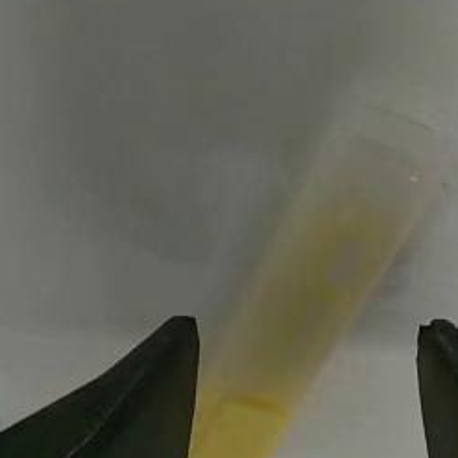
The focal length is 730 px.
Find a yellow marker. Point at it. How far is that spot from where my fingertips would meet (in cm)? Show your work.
Where the fingertips would meet: at (306, 327), depth ≈ 14.9 cm
Yellow marker: at (366, 192), depth ≈ 14.7 cm
Forward = object depth − fingertip depth = 14.7 − 14.9 = -0.2 cm
Right of the fingertips ≈ 1.2 cm
Down from the fingertips ≈ -2.7 cm
Distance = √(forward² + right² + down²) = √((-0.2)² + 1.2² + (-2.7)²) = 3.0 cm
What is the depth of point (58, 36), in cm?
13.0
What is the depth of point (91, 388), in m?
0.102
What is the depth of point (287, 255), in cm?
15.7
